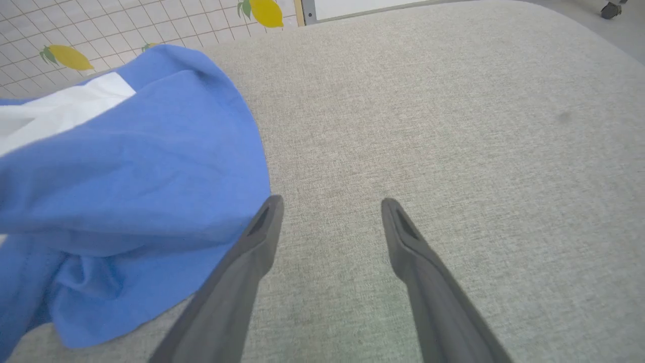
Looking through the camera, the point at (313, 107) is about 19.9 cm away.
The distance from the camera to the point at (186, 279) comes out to 12.9 cm.
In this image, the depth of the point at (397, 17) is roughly 28.2 cm.
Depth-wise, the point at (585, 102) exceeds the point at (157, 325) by 6.7 cm.
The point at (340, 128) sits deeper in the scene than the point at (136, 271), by 5.5 cm.
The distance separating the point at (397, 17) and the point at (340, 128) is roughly 19.3 cm.
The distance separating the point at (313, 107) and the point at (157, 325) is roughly 17.0 cm.
